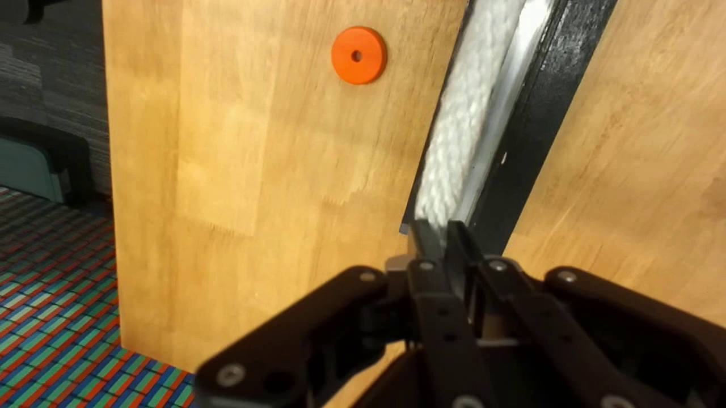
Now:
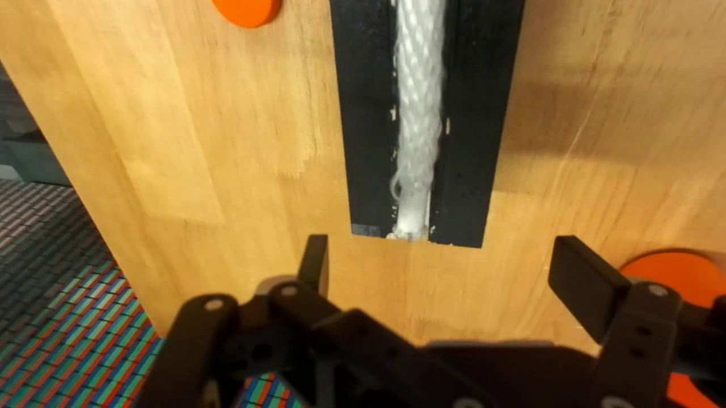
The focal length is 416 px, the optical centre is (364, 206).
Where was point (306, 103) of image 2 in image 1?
[371, 148]
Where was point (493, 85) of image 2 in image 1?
[537, 160]
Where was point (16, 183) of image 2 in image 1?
out of view
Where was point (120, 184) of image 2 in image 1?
[164, 182]
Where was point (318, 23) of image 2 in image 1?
[403, 93]
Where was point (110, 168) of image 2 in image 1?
[161, 165]
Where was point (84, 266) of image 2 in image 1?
[2, 271]
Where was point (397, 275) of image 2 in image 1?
hidden
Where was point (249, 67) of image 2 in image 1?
[335, 111]
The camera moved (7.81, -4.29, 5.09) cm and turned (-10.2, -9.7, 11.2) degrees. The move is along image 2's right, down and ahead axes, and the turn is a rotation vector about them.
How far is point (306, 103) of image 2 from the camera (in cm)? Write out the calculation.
Same point in image 1: (371, 148)
Lens distortion: small
With the camera's turn undone = (371, 148) rotated by (10.2, 9.7, -11.2) degrees = (424, 61)
Disparity in x = 424 − 306 = 118 px
Pixels from centre = 424 − 364 = 60 px
Depth = (focal length × move right − pixels from centre × move ahead) / disparity = (416 × 7.81 − 60 × 5.09) / 118 = (3248.96 − 305.4) / 118 = 2943.56 / 118 = 24.9 cm
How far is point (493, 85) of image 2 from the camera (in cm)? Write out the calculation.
Same point in image 1: (537, 160)
Lens distortion: small
With the camera's turn undone = (537, 160) rotated by (10.2, 9.7, -11.2) degrees = (615, 29)
Disparity in x = 615 − 493 = 122 px
Pixels from centre = 615 − 364 = 251 px
Depth = (focal length × move right − pixels from centre × move ahead) / disparity = (416 × 7.81 − 251 × 5.09) / 122 = (3248.96 − 1277.59) / 122 = 1971.37 / 122 = 16.2 cm
